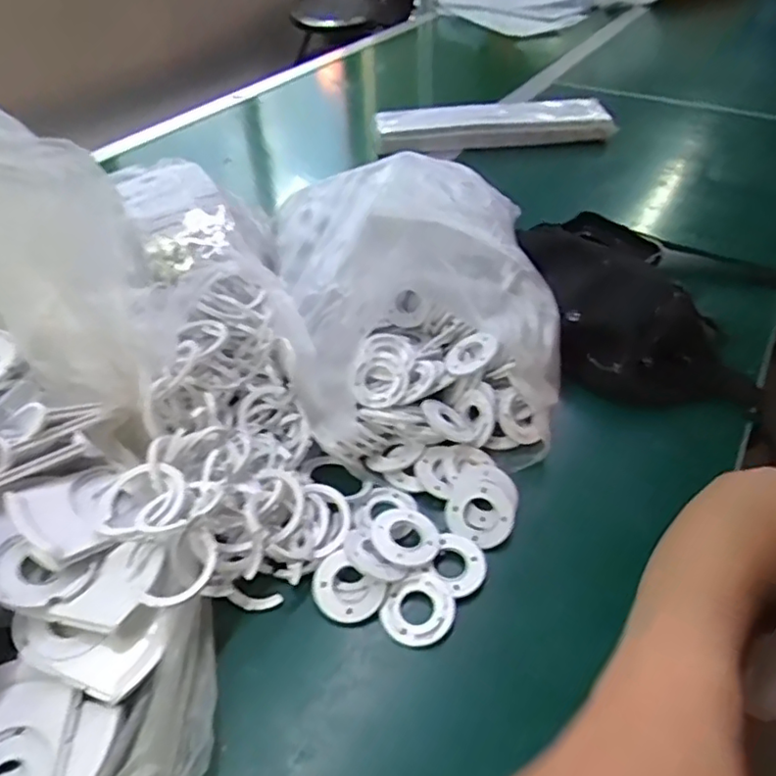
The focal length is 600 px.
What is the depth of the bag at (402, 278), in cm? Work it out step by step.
Edge pixels: (383, 158), (383, 477)
Physical size ≈ 27.0 cm
Apparent size = 477 - 158 = 319 px
Distance from the camera = focal length * physical size / apparent size = 600 * 27.0 / 319 = 50.8 cm
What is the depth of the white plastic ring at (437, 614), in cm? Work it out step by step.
Edge pixels: (392, 639), (446, 585)
Physical size ≈ 4.6 cm
Apparent size = sqrt((446 - 392)^2 + (639 - 585)^2) = 76 px
Distance from the camera = focal length * physical size / apparent size = 600 * 4.6 / 76 = 36.3 cm
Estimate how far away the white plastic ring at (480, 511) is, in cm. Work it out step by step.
Edge pixels: (445, 515), (515, 515)
Physical size ≈ 4.7 cm
Apparent size = 515 - 445 = 70 px
Distance from the camera = focal length * physical size / apparent size = 600 * 4.7 / 70 = 40.3 cm
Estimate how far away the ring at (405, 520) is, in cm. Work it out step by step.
Edge pixels: (370, 538), (439, 538)
Physical size ≈ 4.5 cm
Apparent size = 439 - 370 = 69 px
Distance from the camera = focal length * physical size / apparent size = 600 * 4.5 / 69 = 39.1 cm
